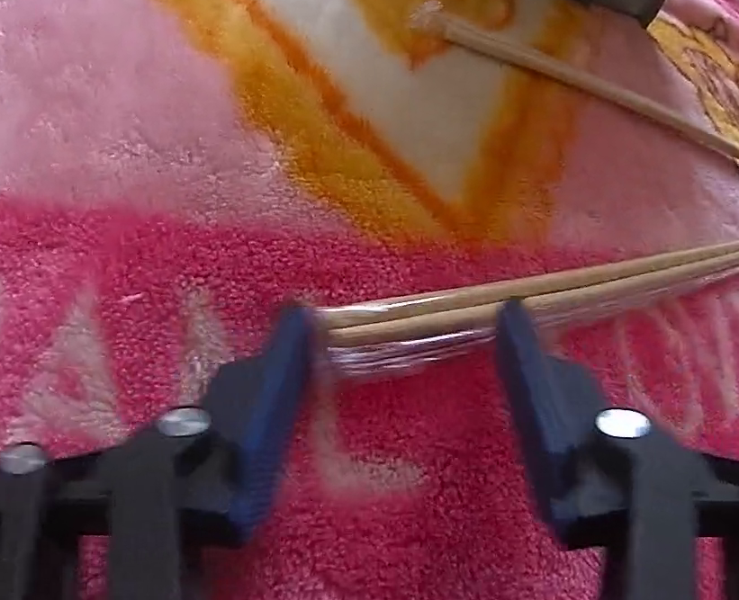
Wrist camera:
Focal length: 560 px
Estimate how far from the lens the surface at 682,488 is. Measure in cm. Reply in plain English.
6.6cm from the camera.

Estimate how far from the lens the surface at 356,325 is. Measure in cm. Reply in plain English.
12.3cm from the camera.

Estimate how far from the lens the surface at 38,461 is. Measure in cm. Reply in plain English.
7.3cm from the camera.

Estimate how far from the lens the surface at 259,296 is. Measure in cm. Reply in plain English.
12.5cm from the camera.

Estimate how far from the lens the surface at 492,441 is. Measure in cm. Reply in plain English.
12.5cm from the camera.

Estimate how far from the lens the surface at 318,470 is. Measure in cm. Reply in plain English.
11.0cm from the camera.

